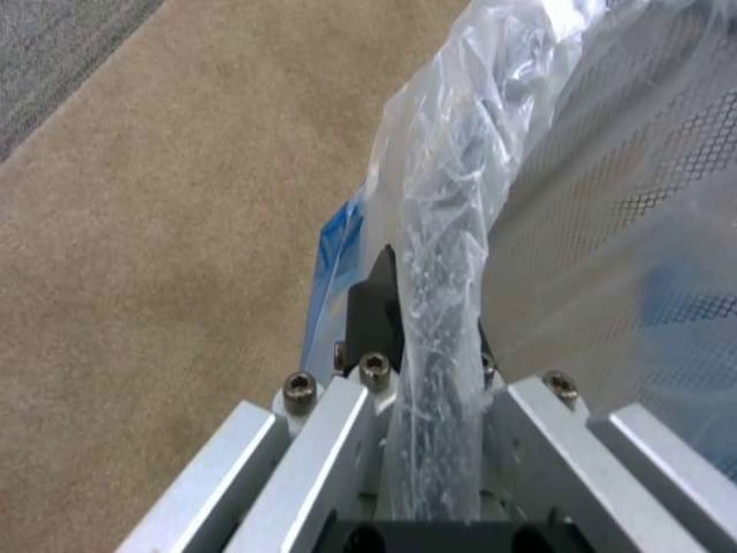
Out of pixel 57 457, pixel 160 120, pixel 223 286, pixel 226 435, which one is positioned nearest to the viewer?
pixel 226 435

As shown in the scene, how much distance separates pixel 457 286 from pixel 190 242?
0.401m

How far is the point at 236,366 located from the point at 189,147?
0.721 feet

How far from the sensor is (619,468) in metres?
0.068

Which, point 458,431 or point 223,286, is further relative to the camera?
point 223,286

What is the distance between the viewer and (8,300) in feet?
1.171

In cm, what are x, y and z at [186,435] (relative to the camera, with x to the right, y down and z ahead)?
(-18.0, 11.5, 36.1)

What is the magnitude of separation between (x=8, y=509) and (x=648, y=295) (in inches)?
19.10

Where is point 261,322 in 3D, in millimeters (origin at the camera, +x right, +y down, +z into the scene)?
(-122, 36, 416)

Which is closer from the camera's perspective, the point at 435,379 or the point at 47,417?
the point at 435,379

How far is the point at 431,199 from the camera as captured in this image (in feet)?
0.326

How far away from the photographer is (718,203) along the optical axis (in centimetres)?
17.1

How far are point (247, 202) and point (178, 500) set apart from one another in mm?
422

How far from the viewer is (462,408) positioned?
0.093 meters

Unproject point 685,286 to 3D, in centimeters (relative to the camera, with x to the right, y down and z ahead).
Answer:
(15.7, 0.3, 18.5)

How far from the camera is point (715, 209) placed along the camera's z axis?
17.3cm

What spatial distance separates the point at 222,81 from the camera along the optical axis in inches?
19.89

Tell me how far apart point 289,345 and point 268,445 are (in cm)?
34.4

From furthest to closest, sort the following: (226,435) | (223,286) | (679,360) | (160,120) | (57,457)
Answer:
1. (160,120)
2. (223,286)
3. (57,457)
4. (679,360)
5. (226,435)

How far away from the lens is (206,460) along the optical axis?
0.235 ft

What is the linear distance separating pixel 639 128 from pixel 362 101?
430mm

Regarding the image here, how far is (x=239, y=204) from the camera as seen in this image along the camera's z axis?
0.454m
